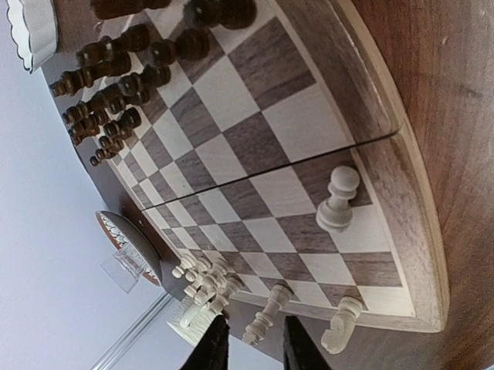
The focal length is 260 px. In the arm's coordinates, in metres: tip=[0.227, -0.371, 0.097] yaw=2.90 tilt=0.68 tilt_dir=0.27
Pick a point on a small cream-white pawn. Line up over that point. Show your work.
Small cream-white pawn: at (333, 216)
Going straight down, the gripper lands at: (327, 228)
Gap right in the picture ≈ 0.003 m
Gap up in the picture ≈ 0.019 m
Picture right, in the arm's axes = (cos(yaw), sin(yaw)) = (cos(2.90), sin(2.90)) = (-0.971, 0.239)
Picture up, in the arm's axes = (-sin(yaw), cos(yaw)) = (-0.239, -0.971)
Move = gap right × picture right + gap up × picture up = 0.003 × (-0.971, 0.239) + 0.019 × (-0.239, -0.971) = (-0.007, -0.018) m
New position = tip + move = (0.227, -0.371) + (-0.007, -0.018) = (0.220, -0.389) m
Distance to move = √((-0.007)² + (-0.018)²) = 0.019 m
Lined up before the move (within 0.02 m)? 0.019 < 0.02, so yes
